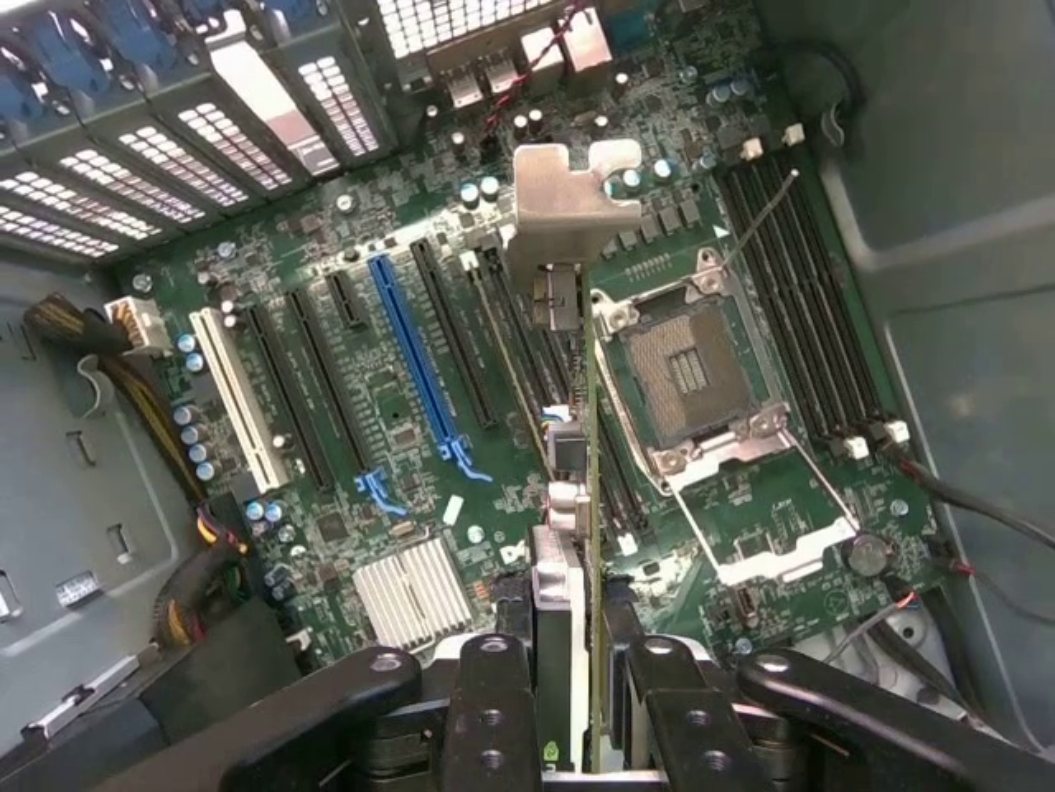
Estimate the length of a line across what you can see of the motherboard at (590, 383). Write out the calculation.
Real size: about 30.4 cm
Endpoints: (244, 512), (855, 286)
Size in pixels = sqrt((855 - 244)^2 + (512 - 286)^2) = 651 px
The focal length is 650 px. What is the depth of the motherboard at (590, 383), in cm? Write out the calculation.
Distance = focal length * real size / size in pixels = 650 * 30.4 / 651 = 30.4 cm
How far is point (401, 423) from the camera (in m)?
0.302
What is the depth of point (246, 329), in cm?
29.6
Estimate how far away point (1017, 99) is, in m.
0.199
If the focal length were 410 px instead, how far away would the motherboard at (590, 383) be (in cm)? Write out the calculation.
Distance = focal length * real size / size in pixels = 410 * 30.4 / 651 = 19.1 cm
